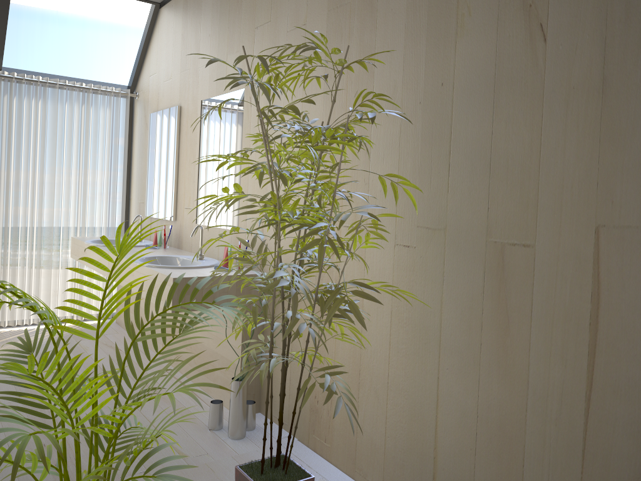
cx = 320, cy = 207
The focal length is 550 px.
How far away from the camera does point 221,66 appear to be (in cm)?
361

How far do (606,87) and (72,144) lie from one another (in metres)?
4.34

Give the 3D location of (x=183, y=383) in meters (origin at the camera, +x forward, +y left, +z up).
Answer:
(1.37, 0.34, -0.43)

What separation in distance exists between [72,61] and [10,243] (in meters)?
10.8

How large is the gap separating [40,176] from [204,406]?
2.68 m

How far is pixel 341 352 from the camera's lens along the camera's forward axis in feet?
8.18

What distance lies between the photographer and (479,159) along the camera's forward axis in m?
1.90

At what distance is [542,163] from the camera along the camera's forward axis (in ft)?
5.58

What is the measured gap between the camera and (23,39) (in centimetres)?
1349

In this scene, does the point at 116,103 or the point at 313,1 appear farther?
the point at 116,103

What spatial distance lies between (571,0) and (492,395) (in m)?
1.26

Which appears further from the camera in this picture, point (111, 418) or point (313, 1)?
point (313, 1)

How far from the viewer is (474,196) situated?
191 cm

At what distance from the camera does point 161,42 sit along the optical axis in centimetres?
458

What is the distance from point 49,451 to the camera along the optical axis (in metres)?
1.58

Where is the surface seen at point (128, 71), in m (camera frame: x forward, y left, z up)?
(14.43, 5.00, 3.54)

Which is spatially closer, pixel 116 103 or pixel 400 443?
pixel 400 443

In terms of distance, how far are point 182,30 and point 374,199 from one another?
8.56 feet

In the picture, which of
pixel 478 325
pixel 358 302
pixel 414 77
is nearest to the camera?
pixel 478 325

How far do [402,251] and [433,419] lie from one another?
0.63m

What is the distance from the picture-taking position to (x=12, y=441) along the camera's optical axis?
1293 mm

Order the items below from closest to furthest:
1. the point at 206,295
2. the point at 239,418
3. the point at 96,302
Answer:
the point at 206,295, the point at 239,418, the point at 96,302

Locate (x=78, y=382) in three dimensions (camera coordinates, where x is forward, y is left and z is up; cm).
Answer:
(134, 59, -42)
